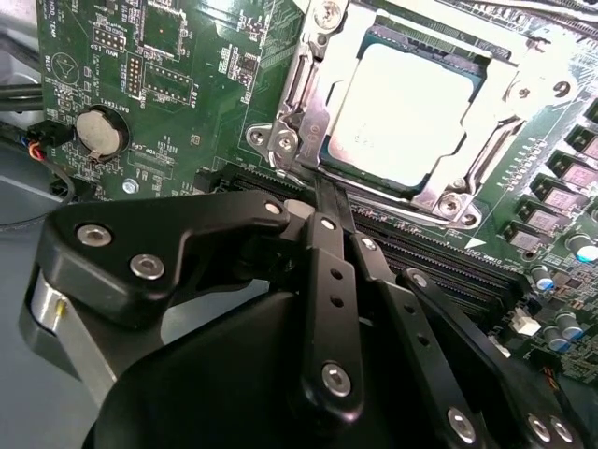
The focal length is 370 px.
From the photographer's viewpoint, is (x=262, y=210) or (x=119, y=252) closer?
(x=119, y=252)

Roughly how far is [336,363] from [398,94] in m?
0.096

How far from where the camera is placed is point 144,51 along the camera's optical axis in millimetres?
144

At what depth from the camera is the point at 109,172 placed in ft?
0.581

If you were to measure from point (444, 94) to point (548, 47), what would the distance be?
0.112 feet

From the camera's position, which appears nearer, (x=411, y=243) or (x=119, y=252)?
(x=119, y=252)

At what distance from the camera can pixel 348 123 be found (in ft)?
0.447

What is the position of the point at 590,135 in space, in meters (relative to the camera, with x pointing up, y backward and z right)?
(0.030, -0.128, 0.102)

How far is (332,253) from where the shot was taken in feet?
0.346

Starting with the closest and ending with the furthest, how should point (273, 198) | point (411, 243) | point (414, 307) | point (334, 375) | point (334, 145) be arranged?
point (334, 375)
point (414, 307)
point (273, 198)
point (334, 145)
point (411, 243)

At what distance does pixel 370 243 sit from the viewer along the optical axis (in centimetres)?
12.8

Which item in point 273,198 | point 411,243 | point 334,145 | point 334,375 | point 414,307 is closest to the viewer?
point 334,375

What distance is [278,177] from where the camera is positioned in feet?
0.529

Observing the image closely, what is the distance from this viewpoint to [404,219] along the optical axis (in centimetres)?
16.1

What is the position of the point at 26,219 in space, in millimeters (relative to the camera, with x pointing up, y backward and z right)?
(1, -168, -125)

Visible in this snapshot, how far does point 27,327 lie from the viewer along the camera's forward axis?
0.263 feet

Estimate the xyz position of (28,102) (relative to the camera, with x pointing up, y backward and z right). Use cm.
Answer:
(5.7, -17.5, -12.9)

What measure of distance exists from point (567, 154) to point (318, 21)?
10.3cm

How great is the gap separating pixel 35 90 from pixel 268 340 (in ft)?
0.577

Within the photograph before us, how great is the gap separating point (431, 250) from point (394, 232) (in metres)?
0.019

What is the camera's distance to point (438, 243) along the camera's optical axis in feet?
0.539

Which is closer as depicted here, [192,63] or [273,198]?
[273,198]
